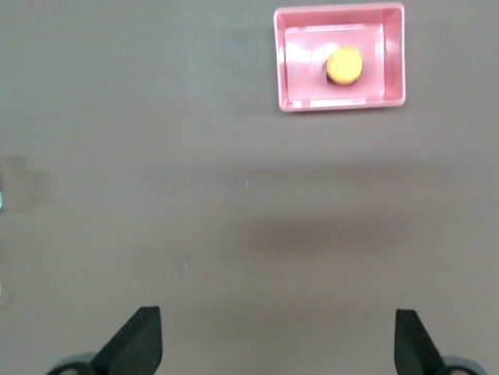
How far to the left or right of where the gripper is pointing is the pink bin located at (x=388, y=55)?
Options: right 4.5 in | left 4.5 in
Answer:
right 4.5 in
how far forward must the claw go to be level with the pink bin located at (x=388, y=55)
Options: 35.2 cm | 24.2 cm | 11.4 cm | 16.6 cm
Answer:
35.2 cm
